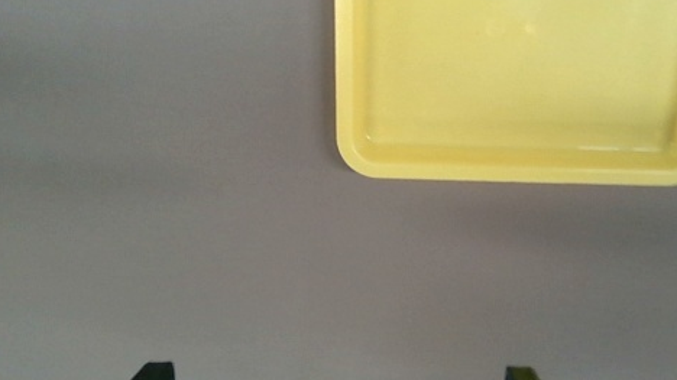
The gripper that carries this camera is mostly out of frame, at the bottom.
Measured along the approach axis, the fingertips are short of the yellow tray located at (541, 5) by 0.335 metres.
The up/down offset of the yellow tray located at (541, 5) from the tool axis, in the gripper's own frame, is 0.167 metres up.
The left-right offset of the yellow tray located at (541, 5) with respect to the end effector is 0.150 metres to the right.
